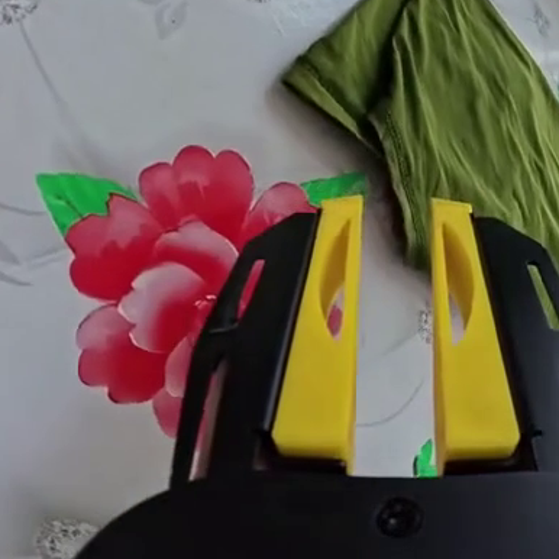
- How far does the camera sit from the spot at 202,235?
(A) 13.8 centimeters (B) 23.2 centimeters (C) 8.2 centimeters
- (B)
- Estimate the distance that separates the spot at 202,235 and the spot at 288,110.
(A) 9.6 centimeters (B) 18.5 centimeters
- (A)
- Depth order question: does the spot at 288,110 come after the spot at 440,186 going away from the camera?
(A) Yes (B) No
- (B)
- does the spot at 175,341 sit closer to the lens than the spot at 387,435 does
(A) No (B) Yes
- (B)
